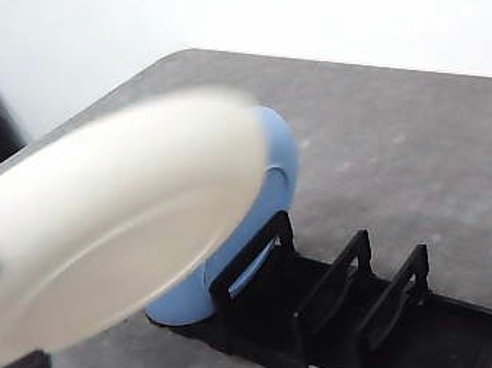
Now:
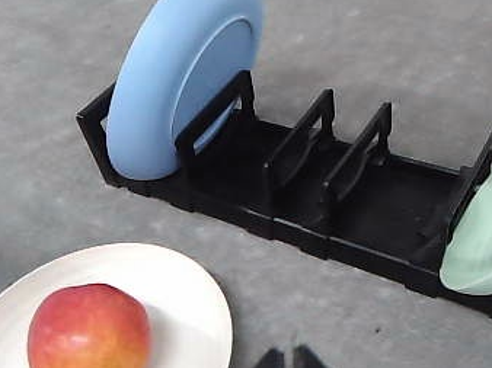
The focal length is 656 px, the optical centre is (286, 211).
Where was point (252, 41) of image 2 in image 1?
[287, 184]
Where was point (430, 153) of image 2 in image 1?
[475, 289]
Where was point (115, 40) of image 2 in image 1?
hidden
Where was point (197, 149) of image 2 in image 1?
[233, 292]
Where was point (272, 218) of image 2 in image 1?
[307, 366]
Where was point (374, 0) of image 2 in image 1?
[420, 125]
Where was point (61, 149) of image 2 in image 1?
hidden
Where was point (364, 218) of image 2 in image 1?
[404, 365]
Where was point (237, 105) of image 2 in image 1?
[276, 244]
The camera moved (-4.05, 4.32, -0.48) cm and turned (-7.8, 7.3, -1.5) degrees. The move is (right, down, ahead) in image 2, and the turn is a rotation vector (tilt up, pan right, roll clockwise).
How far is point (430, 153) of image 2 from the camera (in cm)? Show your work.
Same point in image 1: (475, 289)
Lens distortion: small
Without the rotation = (475, 289) rotated by (7.8, -7.3, 1.5) degrees = (385, 202)
Shift in y = 202 - 153 = 49 px
Pixels from centre = 202 - 211 = -9 px
Depth = (focal length · move down - pixels from centre · move ahead) / shift = (656 · 4.32 - (-9) · (-0.48)) / 49 = (2833.92 - 4.32) / 49 = 2829.6 / 49 = 57.7 cm
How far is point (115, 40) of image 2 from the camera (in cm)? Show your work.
Same point in image 1: hidden, so can't triangulate
Estimated depth ≈ 79.4 cm
